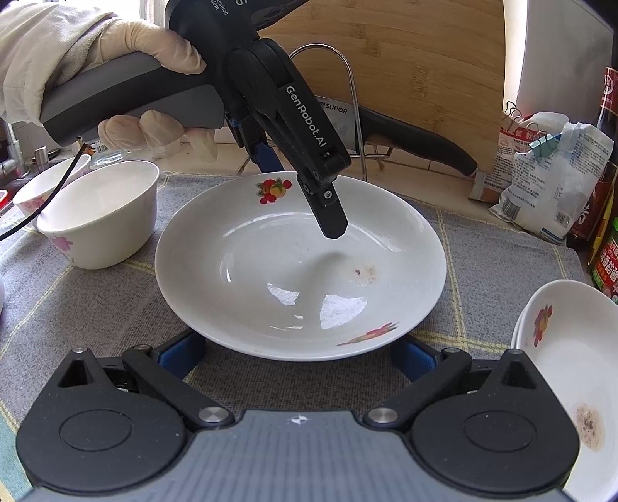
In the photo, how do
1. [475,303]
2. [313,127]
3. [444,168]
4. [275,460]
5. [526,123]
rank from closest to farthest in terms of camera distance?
[275,460] < [313,127] < [475,303] < [526,123] < [444,168]

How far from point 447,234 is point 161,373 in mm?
252

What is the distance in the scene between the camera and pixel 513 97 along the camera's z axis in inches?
10.28

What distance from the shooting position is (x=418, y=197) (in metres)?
0.292

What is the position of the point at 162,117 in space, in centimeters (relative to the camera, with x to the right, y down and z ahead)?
(-8.0, -8.6, 13.9)

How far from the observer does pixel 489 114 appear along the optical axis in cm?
22.4

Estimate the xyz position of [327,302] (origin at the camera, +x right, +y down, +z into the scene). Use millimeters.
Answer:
(17, 22, 173)

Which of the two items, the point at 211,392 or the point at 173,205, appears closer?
the point at 211,392

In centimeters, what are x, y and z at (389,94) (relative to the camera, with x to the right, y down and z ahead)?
(9.2, -17.4, 24.6)

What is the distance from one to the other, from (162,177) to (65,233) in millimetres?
181

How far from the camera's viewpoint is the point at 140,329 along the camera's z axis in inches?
6.03

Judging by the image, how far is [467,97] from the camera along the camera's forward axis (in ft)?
0.736

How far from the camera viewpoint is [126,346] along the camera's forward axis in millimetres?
143

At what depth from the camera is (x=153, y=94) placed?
0.431 feet

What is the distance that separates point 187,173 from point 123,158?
0.595ft

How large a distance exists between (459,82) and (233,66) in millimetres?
239

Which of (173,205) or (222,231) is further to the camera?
(173,205)

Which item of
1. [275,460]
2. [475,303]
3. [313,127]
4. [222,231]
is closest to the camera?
[275,460]

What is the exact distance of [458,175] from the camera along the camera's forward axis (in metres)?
0.345

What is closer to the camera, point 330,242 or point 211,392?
point 211,392

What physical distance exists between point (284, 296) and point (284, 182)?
0.377 feet

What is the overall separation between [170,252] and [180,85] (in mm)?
103

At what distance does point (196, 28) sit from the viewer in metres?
0.111
